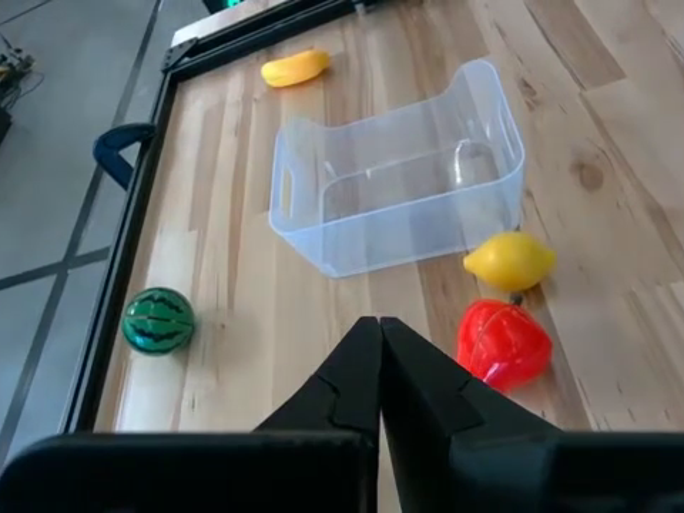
The actual distance between the spot at pixel 42,141 and the spot at pixel 9,232 is close to 789 mm.
The spot at pixel 158,324 and the spot at pixel 244,46 differ in depth, and the closer of them is the spot at pixel 158,324.
The depth of the spot at pixel 423,311 is 365 mm.
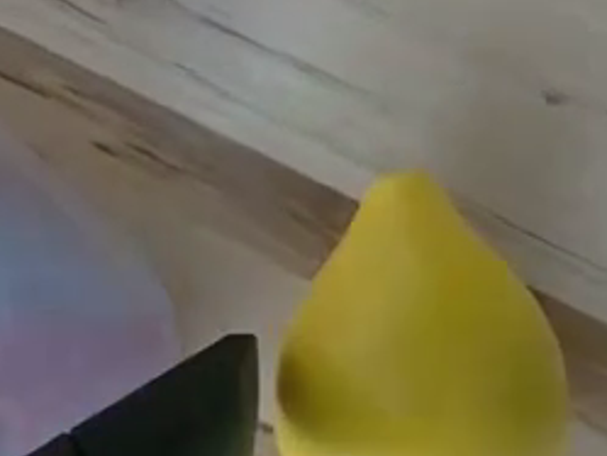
The actual distance between the spot at pixel 301,406 and the spot at pixel 481,98 is close to 63 mm.
The spot at pixel 481,98 and the spot at pixel 3,28 differ in depth, and the closer of them is the spot at pixel 481,98.
The depth of the spot at pixel 71,20 is 154 mm.
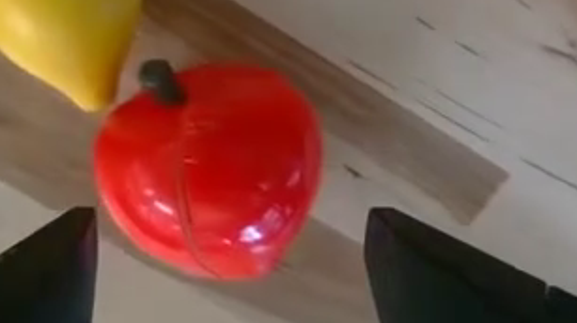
The actual distance between the spot at pixel 499,156 and the spot at pixel 521,203 is close to 17 mm.
The spot at pixel 391,55 and the spot at pixel 47,271 differ in depth, and the closer of them is the spot at pixel 47,271.
The depth of the spot at pixel 476,168 is 198 mm.
